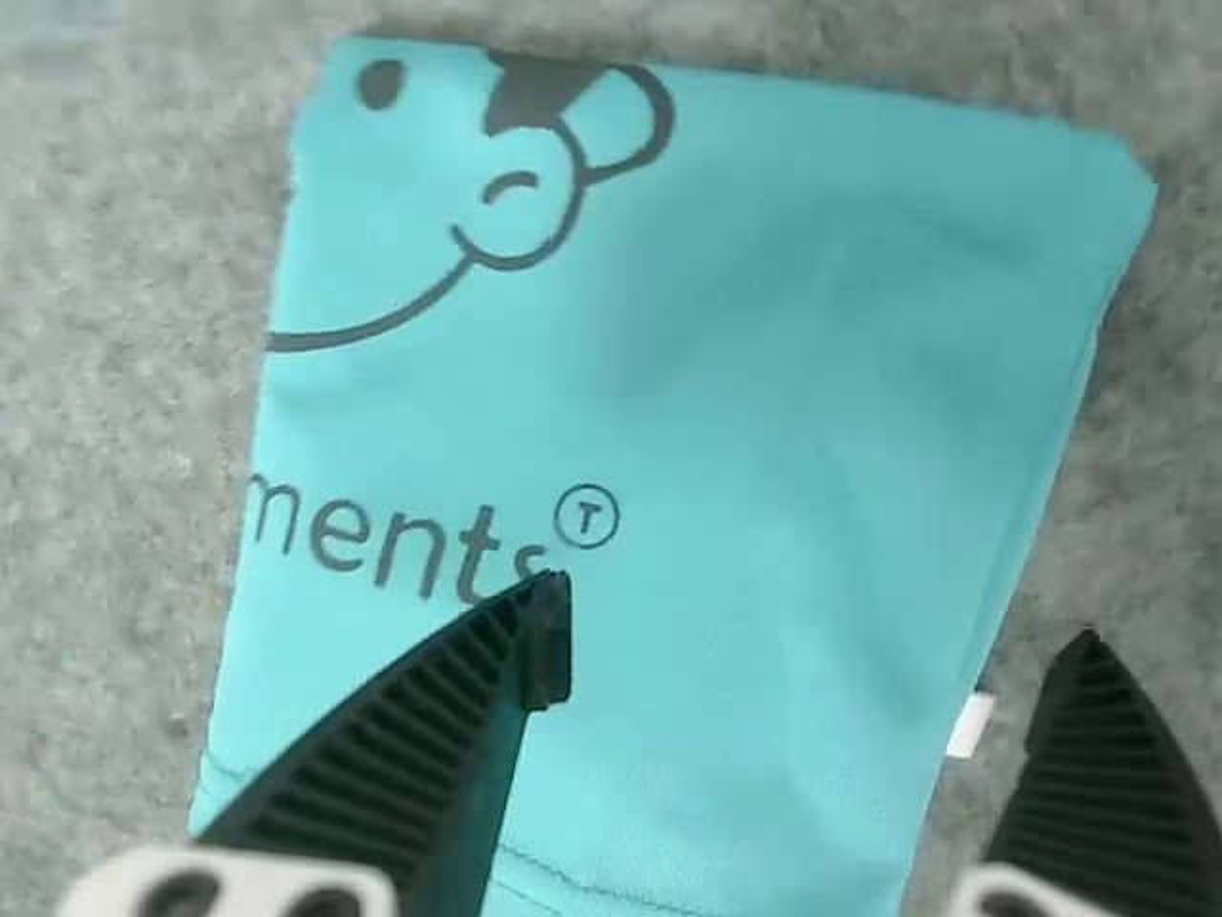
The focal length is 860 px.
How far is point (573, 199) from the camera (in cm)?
16.7
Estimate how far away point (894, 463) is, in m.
0.162
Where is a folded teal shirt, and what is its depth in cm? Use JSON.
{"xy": [764, 365], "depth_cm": 16.4}
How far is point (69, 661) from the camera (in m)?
0.203
